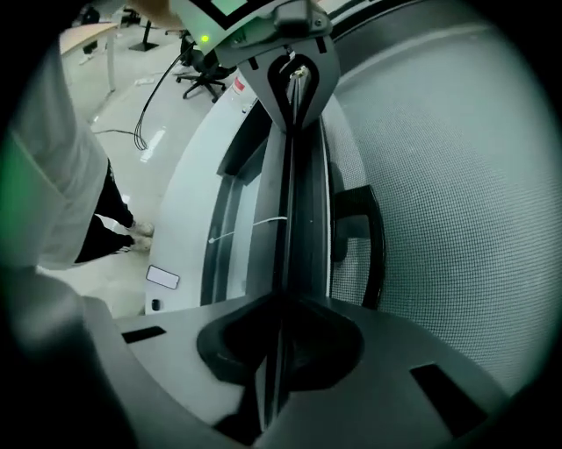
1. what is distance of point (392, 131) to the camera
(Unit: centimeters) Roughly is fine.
roughly 13 centimeters
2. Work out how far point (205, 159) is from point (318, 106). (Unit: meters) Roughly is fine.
roughly 0.87 meters
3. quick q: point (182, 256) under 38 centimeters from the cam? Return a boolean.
false
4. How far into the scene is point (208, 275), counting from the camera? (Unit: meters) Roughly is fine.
roughly 0.65 meters
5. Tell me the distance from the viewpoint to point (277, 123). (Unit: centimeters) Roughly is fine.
roughly 14 centimeters
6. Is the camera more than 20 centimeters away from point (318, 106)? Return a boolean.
false
